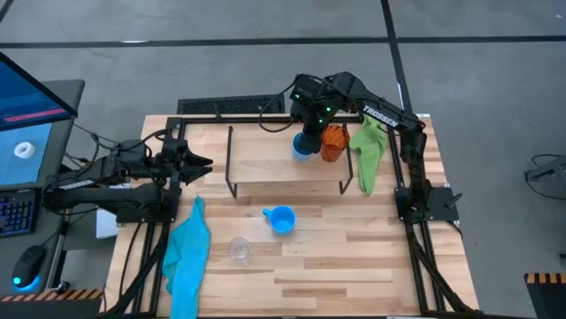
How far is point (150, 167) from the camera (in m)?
0.723
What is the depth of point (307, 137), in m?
0.773
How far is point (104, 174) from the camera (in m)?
0.698
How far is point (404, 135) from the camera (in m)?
0.680
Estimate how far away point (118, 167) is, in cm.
69.3
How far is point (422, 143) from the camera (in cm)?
71.7
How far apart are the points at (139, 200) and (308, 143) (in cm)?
56.6
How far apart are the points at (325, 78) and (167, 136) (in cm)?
42.6
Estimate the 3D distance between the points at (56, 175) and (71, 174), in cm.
5.0
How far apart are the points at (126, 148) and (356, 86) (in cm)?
55.3
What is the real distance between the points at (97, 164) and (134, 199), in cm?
20.4
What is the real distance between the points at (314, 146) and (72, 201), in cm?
71.6
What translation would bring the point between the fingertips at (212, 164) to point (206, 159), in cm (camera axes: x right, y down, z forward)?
-1.9, -1.2, 0.8
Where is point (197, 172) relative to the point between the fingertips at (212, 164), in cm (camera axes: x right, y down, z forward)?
-3.3, 2.1, -2.9
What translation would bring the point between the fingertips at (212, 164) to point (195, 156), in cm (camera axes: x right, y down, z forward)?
-5.0, -2.2, 0.3
